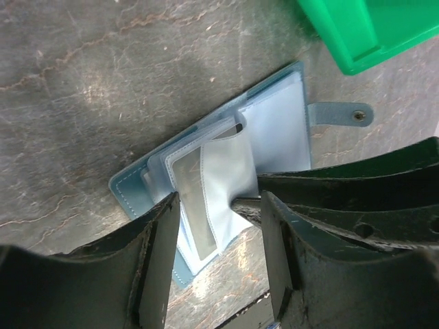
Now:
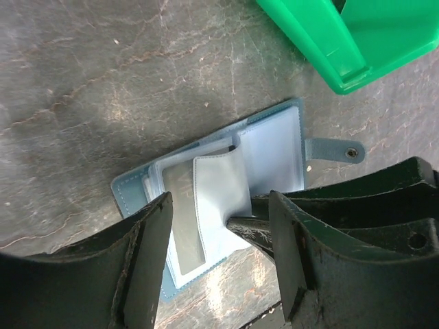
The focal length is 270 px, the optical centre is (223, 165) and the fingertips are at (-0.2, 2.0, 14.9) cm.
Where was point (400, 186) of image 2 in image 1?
[419, 166]
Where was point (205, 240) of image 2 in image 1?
[214, 227]
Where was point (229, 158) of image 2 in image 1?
[236, 140]
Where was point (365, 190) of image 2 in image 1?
[379, 170]
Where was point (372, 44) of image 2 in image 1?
[385, 22]
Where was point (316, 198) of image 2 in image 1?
[328, 177]
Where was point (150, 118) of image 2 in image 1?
[152, 91]
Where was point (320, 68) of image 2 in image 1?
[332, 45]
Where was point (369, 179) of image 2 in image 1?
[383, 159]
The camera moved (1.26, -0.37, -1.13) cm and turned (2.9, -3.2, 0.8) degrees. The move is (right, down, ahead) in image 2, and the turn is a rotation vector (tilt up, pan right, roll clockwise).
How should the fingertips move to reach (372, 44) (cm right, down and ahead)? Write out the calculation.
In image 1: (385, 22)
Lens distortion: small
Without the rotation = (385, 22) rotated by (-2.9, 3.2, -0.8) degrees = (400, 32)
Parallax in x = 400 − 372 = 28 px
Pixels from centre = 400 − 223 = 177 px
Depth = (focal length × move right − pixels from centre × move ahead) / parallax = (270 × 1.26 − 177 × (-1.13)) / 28 = (340.2 − (-200.01)) / 28 = 540.21 / 28 = 19.3 cm
Right of the camera ≈ 10.8 cm
Down from the camera ≈ -8.7 cm
Offset = (right, down, depth) − fingertips = (10.8, -8.7, 19.3) − (-0.2, 2.0, 14.9) = (11.0, -10.7, 4.4) cm
Between the fingers? no
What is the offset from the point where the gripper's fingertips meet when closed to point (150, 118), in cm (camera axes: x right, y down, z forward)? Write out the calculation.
In image 1: (152, 91)
Lens distortion: small
Without the rotation = (152, 91) rotated by (-2.9, 3.2, -0.8) degrees = (168, 107)
Parallax in x = 168 − 150 = 18 px
Pixels from centre = 168 − 223 = -55 px
Depth = (focal length × move right − pixels from centre × move ahead) / parallax = (270 × 1.26 − (-55) × (-1.13)) / 18 = (340.2 − 62.15) / 18 = 278.05 / 18 = 15.4 cm
Right of the camera = (x − centre x) × depth / focal length = (150 − 223) × 15.4 / 270 = -4.2 cm
Down from the camera = (y − centre y) × depth / focal length = (118 − 165) × 15.4 / 270 = -2.7 cm
Offset = (right, down, depth) − fingertips = (-4.2, -2.7, 15.4) − (-0.2, 2.0, 14.9) = (-4.0, -4.7, 0.5) cm
Between the fingers? no
